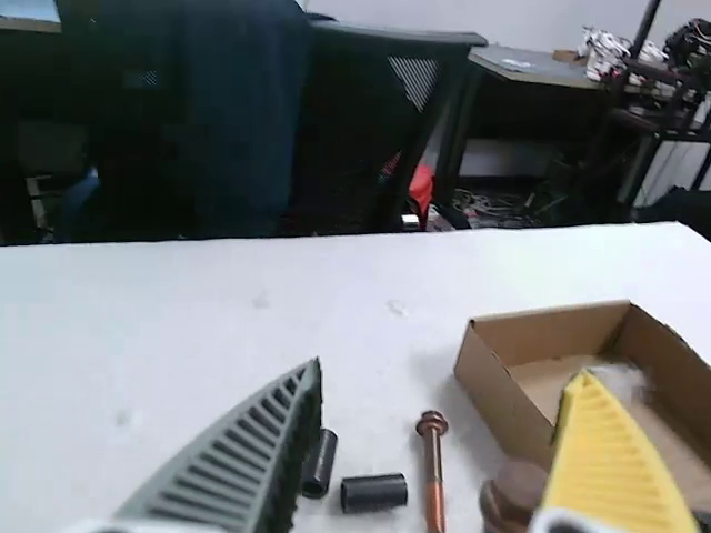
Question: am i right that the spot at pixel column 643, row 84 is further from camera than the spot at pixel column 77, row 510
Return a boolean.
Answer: True

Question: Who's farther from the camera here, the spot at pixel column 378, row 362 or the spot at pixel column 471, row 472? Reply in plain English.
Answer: That would be the spot at pixel column 378, row 362.

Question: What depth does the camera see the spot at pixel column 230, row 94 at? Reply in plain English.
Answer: About 18.5 inches from the camera.

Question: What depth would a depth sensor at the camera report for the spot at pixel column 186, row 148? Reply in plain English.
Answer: Maybe 19.7 inches.

